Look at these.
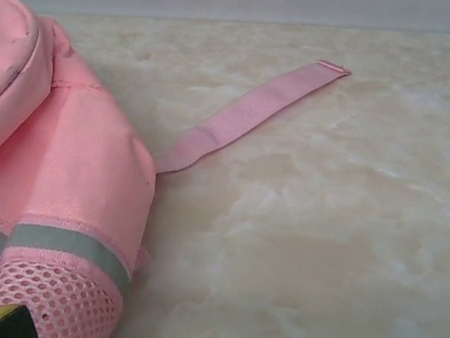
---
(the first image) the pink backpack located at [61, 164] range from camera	0.183 m
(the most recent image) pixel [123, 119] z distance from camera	0.218 m
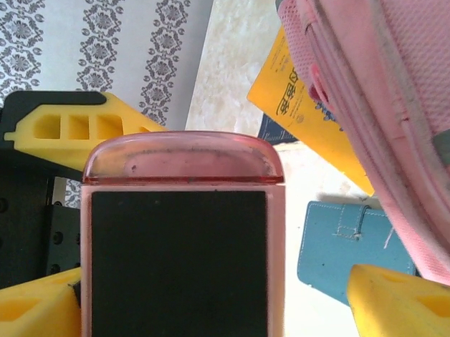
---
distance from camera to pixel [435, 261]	0.101 m
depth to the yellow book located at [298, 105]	0.277 m
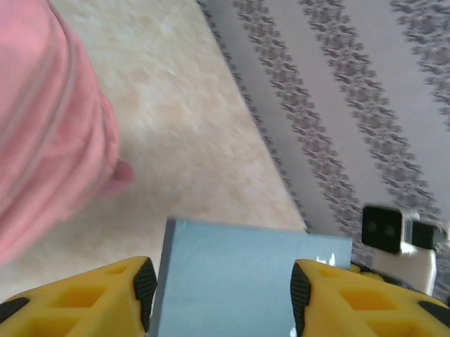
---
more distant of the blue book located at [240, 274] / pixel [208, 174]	pixel [208, 174]
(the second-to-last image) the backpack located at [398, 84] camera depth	0.095 m
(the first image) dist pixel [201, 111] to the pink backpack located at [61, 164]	0.159 m
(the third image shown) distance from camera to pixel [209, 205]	0.436 m
